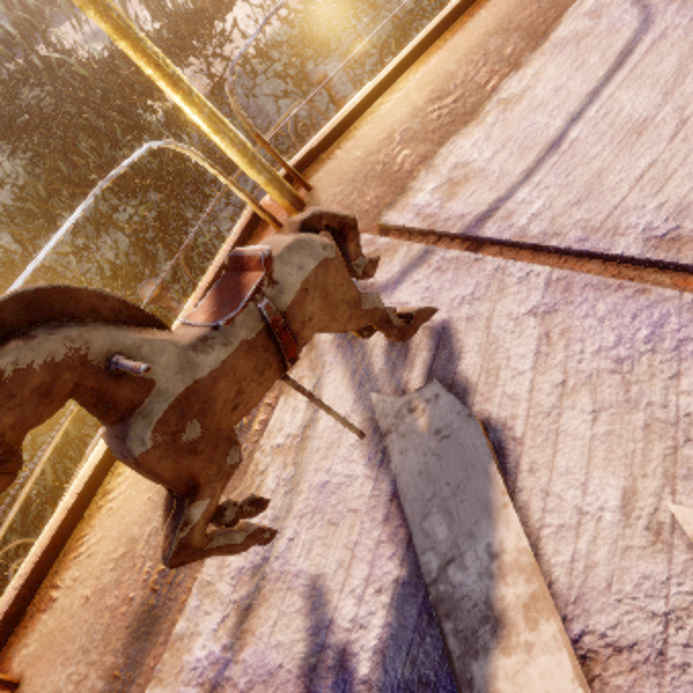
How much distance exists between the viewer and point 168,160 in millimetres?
6836

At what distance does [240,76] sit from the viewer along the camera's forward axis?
7385 mm

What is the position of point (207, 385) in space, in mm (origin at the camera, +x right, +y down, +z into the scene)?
(-290, 70, 1554)

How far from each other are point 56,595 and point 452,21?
2.82 meters

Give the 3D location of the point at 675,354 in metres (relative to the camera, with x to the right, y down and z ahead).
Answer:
(0.81, 0.02, 1.52)

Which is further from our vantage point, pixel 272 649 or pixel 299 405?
pixel 299 405

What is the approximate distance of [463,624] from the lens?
1.51 m

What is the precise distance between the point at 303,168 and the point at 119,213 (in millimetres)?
4806

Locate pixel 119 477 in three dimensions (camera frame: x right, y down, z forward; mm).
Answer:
(-755, 420, 2568)

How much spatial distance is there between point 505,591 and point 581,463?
1.10 ft

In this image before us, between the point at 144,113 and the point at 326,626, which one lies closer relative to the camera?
the point at 326,626

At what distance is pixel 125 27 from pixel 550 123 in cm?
155

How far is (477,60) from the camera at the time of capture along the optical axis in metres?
2.73

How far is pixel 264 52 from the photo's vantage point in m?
7.15

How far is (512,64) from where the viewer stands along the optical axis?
268 cm

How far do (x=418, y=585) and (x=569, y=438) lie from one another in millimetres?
503

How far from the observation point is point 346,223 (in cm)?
188

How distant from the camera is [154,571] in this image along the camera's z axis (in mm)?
2247

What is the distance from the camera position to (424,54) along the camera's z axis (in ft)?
9.98

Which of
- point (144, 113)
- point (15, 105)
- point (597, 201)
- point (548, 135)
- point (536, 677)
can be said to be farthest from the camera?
point (15, 105)

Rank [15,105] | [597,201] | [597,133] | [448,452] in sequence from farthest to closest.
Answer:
1. [15,105]
2. [597,133]
3. [597,201]
4. [448,452]

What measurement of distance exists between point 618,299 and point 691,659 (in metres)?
0.84

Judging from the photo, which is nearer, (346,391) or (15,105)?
(346,391)
